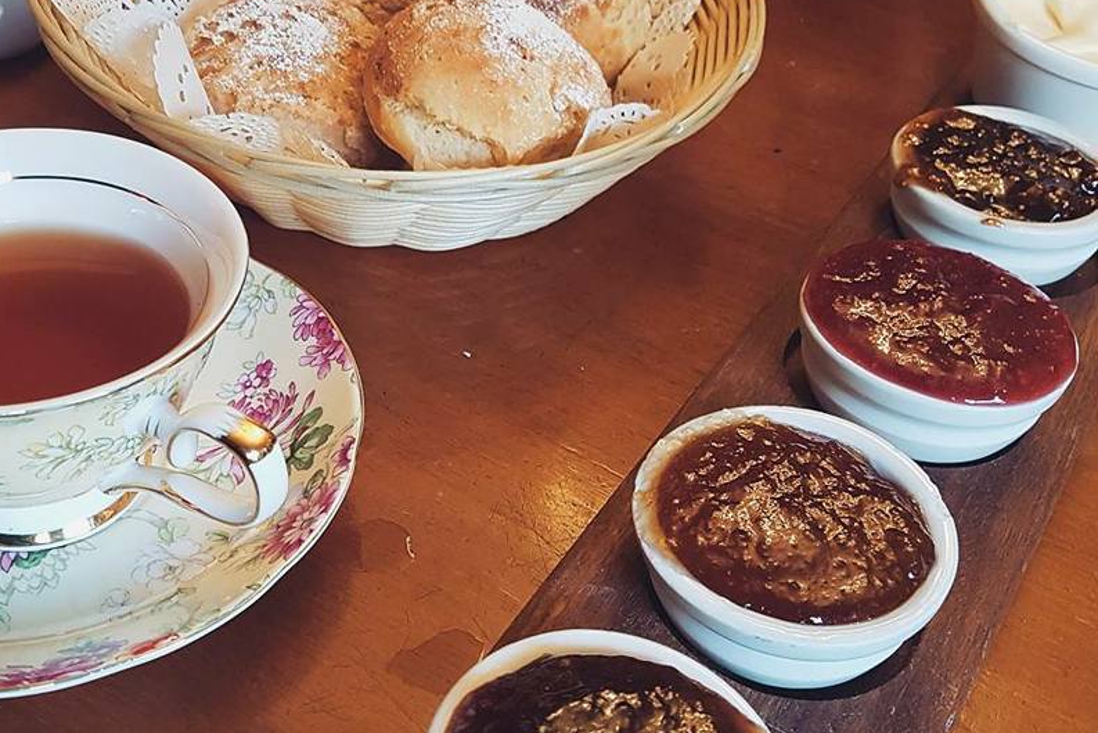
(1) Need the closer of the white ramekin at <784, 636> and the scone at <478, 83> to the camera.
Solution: The white ramekin
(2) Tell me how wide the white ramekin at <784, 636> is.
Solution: 6.9 cm
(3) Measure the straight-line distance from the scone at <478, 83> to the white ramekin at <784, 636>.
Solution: 20.8 cm
